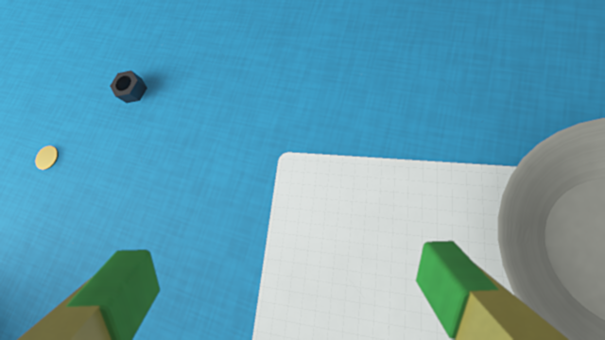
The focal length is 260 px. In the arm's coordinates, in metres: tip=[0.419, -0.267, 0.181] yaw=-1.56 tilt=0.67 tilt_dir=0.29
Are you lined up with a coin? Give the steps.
Coin: at (46, 158)
Where the gripper would land if lowered straight down: (325, 249)
Offset right in the image ~ -0.268 m
Offset up in the image ~ 0.090 m
Image right, in the arm's axes = (cos(yaw), sin(yaw)) = (cos(-1.56), sin(-1.56)) = (0.011, -1.000)
Image up, in the arm's axes = (-sin(yaw), cos(yaw)) = (1.000, 0.011)
Move = offset right * image right + offset up * image up = -0.268 * (0.011, -1.000) + 0.090 * (1.000, 0.011) = (0.087, 0.269) m
New position = tip + move = (0.419, -0.267) + (0.087, 0.269) = (0.506, 0.002) m
Distance to move = sqrt(0.087**2 + 0.269**2) = 0.283 m
Lined up (within 0.02 m)? 0.283 >= 0.02, so no
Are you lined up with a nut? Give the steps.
Nut: at (124, 82)
Where the gripper would land if lowered straight down: (325, 249)
Offset right in the image ~ -0.189 m
Offset up in the image ~ 0.160 m
Image right, in the arm's axes = (cos(yaw), sin(yaw)) = (cos(-1.56), sin(-1.56)) = (0.011, -1.000)
Image up, in the arm's axes = (-sin(yaw), cos(yaw)) = (1.000, 0.011)
Move = offset right * image right + offset up * image up = -0.189 * (0.011, -1.000) + 0.160 * (1.000, 0.011) = (0.158, 0.191) m
New position = tip + move = (0.419, -0.267) + (0.158, 0.191) = (0.577, -0.076) m
Distance to move = sqrt(0.158**2 + 0.191**2) = 0.248 m
Lined up (within 0.02 m)? 0.248 >= 0.02, so no
